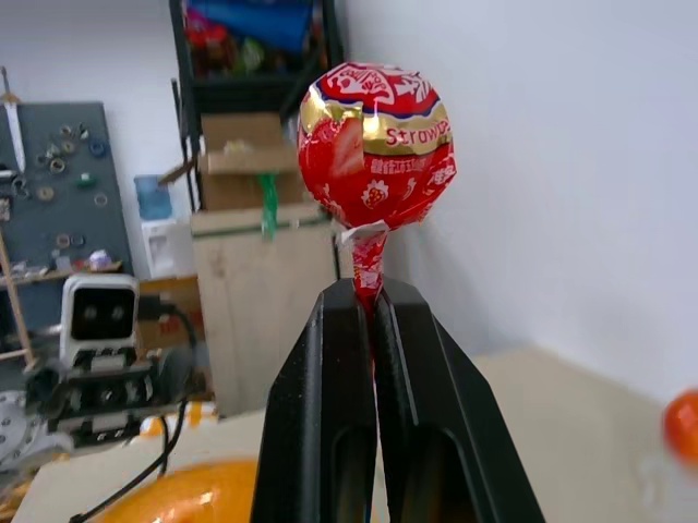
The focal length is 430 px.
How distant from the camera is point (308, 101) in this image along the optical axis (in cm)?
8.6

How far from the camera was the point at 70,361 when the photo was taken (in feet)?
0.962

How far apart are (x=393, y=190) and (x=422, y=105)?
0.018 m

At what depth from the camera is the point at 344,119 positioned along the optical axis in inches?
3.13

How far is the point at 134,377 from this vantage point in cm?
30.8

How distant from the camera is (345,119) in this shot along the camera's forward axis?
0.261 ft

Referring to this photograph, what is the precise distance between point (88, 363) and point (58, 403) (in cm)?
3.1

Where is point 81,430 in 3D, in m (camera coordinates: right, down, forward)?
(-0.175, 0.114, 0.285)

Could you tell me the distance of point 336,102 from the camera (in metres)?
0.081

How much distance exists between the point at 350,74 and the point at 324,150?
0.058ft

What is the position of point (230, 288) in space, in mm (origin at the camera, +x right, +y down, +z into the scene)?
(-261, 63, 999)

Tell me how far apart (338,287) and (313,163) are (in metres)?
0.026

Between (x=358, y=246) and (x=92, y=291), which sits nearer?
(x=358, y=246)

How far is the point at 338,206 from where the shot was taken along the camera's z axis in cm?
8.3

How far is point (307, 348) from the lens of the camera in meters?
0.072

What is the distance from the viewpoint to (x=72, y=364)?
0.962 feet

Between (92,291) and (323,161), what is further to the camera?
(92,291)

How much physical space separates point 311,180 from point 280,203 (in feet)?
3.117

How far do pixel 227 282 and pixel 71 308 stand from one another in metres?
0.703

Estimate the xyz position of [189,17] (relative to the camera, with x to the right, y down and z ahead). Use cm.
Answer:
(-41.6, -65.7, 114.9)
